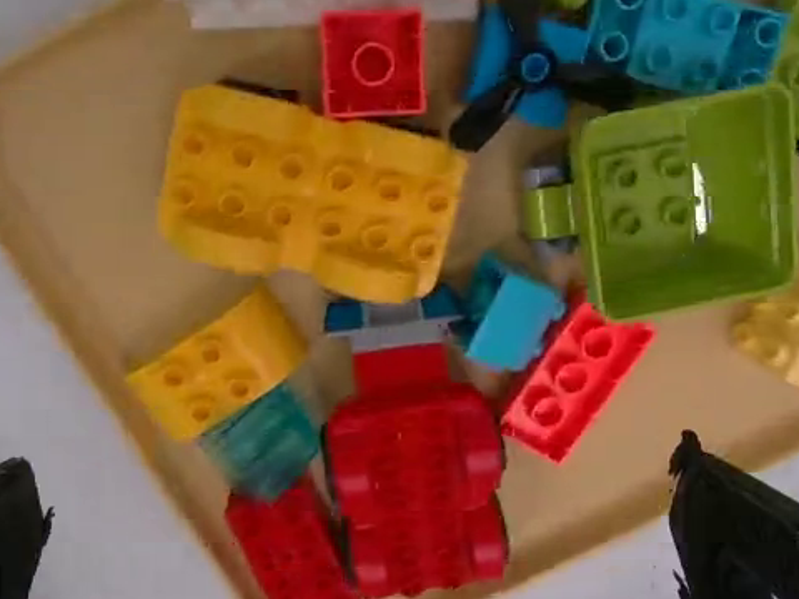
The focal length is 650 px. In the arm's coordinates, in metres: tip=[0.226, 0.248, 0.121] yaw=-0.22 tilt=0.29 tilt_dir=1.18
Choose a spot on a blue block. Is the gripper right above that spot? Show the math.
Blue block: at (676, 37)
Where the gripper would land: (338, 297)
Offset right in the image ≈ 0.111 m
Offset up in the image ≈ 0.084 m
Image right, in the arm's axes = (cos(yaw), sin(yaw)) = (cos(-0.22), sin(-0.22)) = (0.976, -0.218)
Image up, in the arm's axes = (-sin(yaw), cos(yaw)) = (0.218, 0.976)
Move = offset right × image right + offset up × image up = 0.111 × (0.976, -0.218) + 0.084 × (0.218, 0.976) = (0.127, 0.058) m
Goal = tip + move = (0.226, 0.248) + (0.127, 0.058) = (0.353, 0.306) m
Distance to move = √(0.127² + 0.058²) = 0.140 m
Lined up (within 0.02 m)? 0.140 ≥ 0.02, so no
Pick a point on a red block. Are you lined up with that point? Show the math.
Red block: at (372, 49)
Where the gripper would land: (338, 297)
Offset right in the image ≈ 0.011 m
Offset up in the image ≈ 0.080 m
Image right, in the arm's axes = (cos(yaw), sin(yaw)) = (cos(-0.22), sin(-0.22)) = (0.976, -0.218)
Image up, in the arm's axes = (-sin(yaw), cos(yaw)) = (0.218, 0.976)
Move = offset right × image right + offset up × image up = 0.011 × (0.976, -0.218) + 0.080 × (0.218, 0.976) = (0.028, 0.076) m
Goal = tip + move = (0.226, 0.248) + (0.028, 0.076) = (0.254, 0.324) m
Distance to move = √(0.028² + 0.076²) = 0.081 m
Lined up (within 0.02 m)? 0.081 ≥ 0.02, so no
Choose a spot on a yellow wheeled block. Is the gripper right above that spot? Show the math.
Yellow wheeled block: at (272, 183)
Where the gripper would land: (338, 297)
Offset right in the image ≈ -0.022 m
Offset up in the image ≈ 0.038 m
Image right, in the arm's axes = (cos(yaw), sin(yaw)) = (cos(-0.22), sin(-0.22)) = (0.976, -0.218)
Image up, in the arm's axes = (-sin(yaw), cos(yaw)) = (0.218, 0.976)
Move = offset right × image right + offset up × image up = -0.022 × (0.976, -0.218) + 0.038 × (0.218, 0.976) = (-0.013, 0.042) m
Goal = tip + move = (0.226, 0.248) + (-0.013, 0.042) = (0.213, 0.290) m
Distance to move = √((-0.013)² + 0.042²) = 0.044 m
Lined up (within 0.02 m)? 0.044 ≥ 0.02, so no
